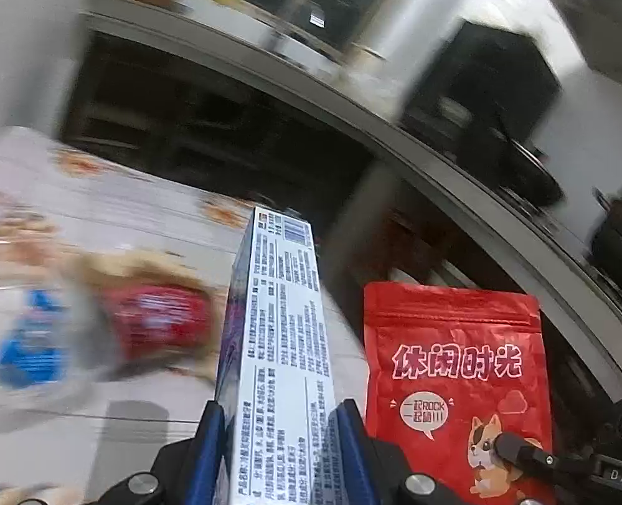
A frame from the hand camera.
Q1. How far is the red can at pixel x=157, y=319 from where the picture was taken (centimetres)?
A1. approximately 27 cm

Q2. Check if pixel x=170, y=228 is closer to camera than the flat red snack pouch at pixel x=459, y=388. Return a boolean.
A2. false

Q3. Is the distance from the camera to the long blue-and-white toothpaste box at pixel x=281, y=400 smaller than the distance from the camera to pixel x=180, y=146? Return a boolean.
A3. true

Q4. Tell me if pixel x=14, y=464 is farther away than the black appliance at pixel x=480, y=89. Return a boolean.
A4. false

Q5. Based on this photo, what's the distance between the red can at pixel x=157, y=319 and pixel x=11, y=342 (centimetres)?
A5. approximately 12 cm

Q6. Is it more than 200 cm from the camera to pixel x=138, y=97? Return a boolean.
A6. false

